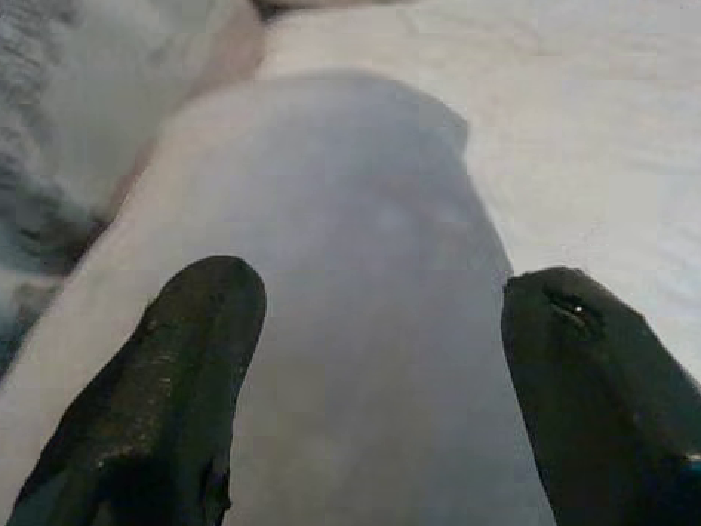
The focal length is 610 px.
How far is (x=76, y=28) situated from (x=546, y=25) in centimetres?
69.0

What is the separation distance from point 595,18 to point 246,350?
3.158ft

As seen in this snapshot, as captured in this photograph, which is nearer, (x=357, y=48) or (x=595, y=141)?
(x=595, y=141)

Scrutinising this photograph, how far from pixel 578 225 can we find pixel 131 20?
17.68 inches

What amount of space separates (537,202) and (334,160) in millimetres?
287

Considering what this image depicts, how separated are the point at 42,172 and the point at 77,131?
6.5cm

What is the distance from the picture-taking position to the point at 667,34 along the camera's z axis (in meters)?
0.825

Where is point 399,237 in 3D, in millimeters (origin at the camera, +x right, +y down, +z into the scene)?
(22, -11, 269)

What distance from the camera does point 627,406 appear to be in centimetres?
6.6

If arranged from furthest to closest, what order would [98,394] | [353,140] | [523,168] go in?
1. [523,168]
2. [353,140]
3. [98,394]

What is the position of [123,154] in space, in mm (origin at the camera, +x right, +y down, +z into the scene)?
(-173, -82, 458)

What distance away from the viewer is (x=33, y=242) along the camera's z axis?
34.3 centimetres

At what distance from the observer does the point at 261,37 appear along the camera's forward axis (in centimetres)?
101.6

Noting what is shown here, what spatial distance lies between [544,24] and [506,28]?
0.185ft

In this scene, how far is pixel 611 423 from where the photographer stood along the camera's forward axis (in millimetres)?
68

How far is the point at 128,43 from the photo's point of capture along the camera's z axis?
1.790 ft

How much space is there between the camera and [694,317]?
1.353 ft

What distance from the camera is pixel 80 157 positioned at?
1.331ft

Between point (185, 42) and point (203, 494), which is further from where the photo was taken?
point (185, 42)

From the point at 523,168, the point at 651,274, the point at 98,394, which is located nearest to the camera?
the point at 98,394

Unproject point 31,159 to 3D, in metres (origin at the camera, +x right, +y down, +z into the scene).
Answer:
(-0.191, -0.062, 0.358)

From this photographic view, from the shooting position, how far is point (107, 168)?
431 mm

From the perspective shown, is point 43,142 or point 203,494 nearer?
point 203,494
